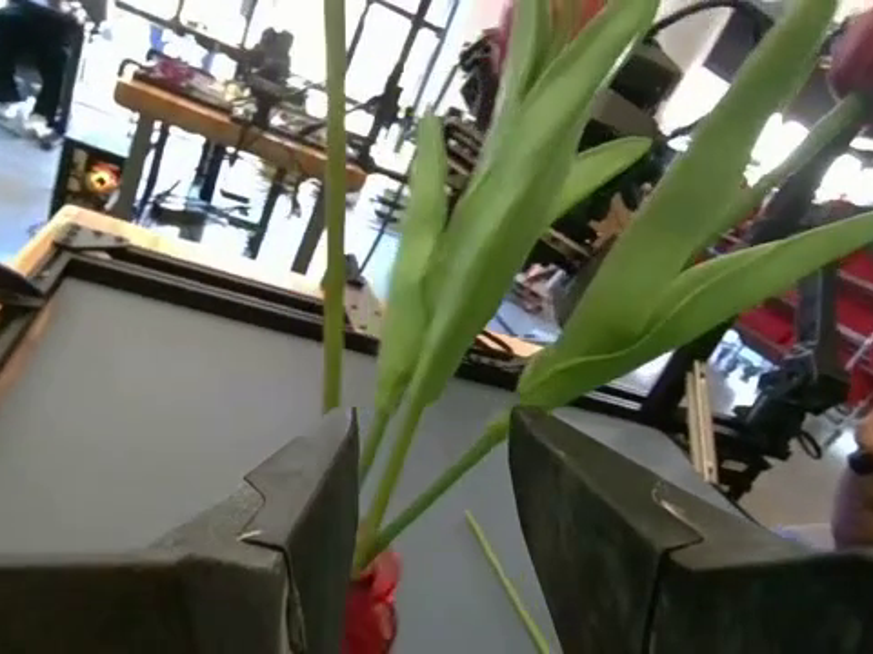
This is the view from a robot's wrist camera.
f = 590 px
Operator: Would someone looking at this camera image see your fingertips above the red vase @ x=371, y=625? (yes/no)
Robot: Yes
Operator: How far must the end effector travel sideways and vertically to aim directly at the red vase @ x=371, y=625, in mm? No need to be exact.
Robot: left by 13, then down by 88
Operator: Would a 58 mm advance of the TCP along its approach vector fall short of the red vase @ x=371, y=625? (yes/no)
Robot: No
